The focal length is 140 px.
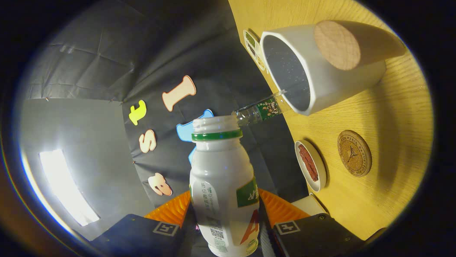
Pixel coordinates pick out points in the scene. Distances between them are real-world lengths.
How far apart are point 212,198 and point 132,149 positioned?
1319mm

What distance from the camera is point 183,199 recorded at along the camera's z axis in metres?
0.105

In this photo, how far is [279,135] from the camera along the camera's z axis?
71.8cm

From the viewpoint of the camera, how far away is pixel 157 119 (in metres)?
0.961

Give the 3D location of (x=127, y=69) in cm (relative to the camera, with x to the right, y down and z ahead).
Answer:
(-71.8, -49.4, 74.1)

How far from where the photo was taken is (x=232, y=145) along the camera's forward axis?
96 millimetres

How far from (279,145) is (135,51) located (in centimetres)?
109.8

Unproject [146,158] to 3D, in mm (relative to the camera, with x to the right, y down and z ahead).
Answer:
(-678, 280, 1019)

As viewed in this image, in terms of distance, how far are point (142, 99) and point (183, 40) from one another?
0.631 metres

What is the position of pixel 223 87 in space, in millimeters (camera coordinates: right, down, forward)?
(-28, -278, 808)

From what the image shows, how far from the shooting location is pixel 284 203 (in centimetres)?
9.3

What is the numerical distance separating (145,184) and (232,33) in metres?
1.526

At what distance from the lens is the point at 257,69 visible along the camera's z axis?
0.745 metres

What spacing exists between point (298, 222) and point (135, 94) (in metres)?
1.328

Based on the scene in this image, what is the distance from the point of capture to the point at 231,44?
2.499ft

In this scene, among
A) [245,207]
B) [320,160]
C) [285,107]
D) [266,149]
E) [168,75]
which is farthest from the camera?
[168,75]

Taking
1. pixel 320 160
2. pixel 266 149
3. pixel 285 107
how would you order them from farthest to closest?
pixel 266 149, pixel 285 107, pixel 320 160

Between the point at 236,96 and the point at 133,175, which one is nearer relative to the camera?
the point at 236,96

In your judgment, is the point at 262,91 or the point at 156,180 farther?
the point at 156,180

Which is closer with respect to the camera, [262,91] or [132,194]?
[262,91]

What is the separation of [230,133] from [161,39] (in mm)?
925

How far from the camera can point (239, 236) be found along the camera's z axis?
8.5 centimetres

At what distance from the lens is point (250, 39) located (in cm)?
36.9
